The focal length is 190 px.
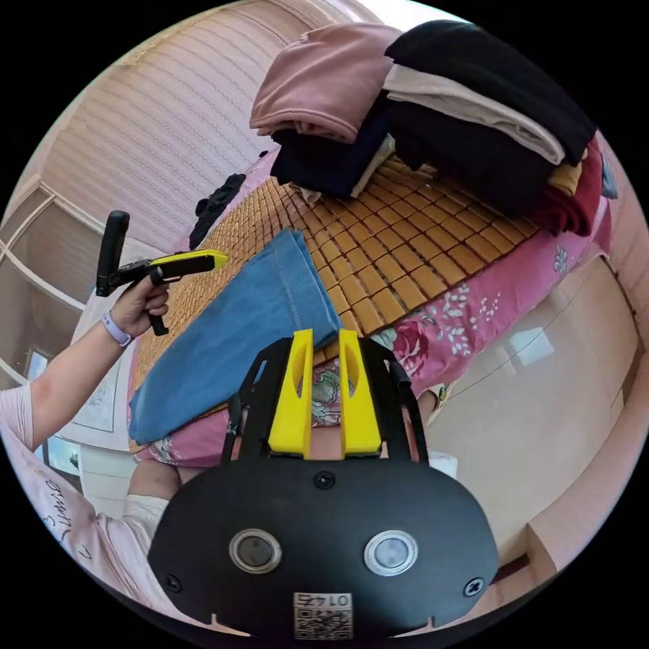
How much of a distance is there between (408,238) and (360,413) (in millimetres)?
210

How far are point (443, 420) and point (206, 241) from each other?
1174 millimetres

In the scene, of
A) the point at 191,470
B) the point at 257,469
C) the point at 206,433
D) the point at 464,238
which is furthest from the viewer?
the point at 191,470

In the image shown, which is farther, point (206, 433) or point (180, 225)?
point (180, 225)

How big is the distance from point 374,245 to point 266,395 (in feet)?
0.708

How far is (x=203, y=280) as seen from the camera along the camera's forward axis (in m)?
0.515

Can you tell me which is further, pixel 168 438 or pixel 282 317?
pixel 168 438

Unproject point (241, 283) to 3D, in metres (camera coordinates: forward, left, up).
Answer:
(0.314, 0.149, 0.086)

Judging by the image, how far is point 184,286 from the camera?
0.620 meters

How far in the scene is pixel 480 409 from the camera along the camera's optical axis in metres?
0.460

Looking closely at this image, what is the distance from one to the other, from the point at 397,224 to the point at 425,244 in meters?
0.053

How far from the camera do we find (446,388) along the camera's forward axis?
0.508 metres

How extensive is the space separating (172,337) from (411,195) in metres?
0.733

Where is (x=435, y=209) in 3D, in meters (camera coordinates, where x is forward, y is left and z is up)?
(0.191, -0.142, 0.156)

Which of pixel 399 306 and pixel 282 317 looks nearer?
pixel 399 306

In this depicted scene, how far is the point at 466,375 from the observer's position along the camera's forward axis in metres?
0.520

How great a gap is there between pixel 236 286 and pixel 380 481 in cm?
35.2

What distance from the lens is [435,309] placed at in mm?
164

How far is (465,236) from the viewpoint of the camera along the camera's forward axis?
160 millimetres

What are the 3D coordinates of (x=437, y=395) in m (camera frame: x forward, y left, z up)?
(0.459, -0.317, -0.179)

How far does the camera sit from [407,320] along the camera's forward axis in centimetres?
17.4

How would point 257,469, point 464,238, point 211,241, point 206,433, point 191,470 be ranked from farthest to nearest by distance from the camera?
1. point 211,241
2. point 191,470
3. point 206,433
4. point 464,238
5. point 257,469

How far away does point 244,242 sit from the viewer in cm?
43.9
